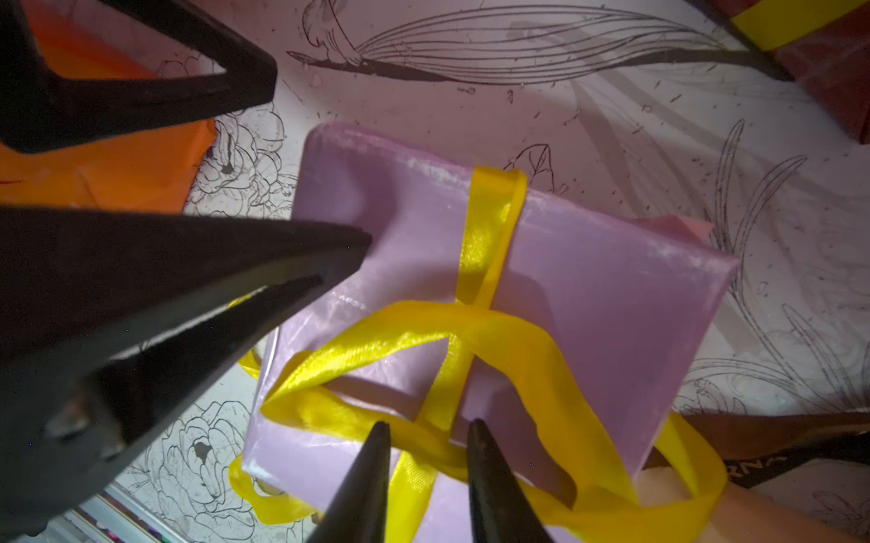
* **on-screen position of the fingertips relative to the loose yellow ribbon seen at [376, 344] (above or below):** below
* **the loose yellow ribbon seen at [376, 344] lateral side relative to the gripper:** left
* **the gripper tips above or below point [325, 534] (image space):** above
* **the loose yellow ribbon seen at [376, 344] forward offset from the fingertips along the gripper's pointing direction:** 0.7 centimetres
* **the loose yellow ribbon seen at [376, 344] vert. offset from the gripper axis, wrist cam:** up 3.0 centimetres
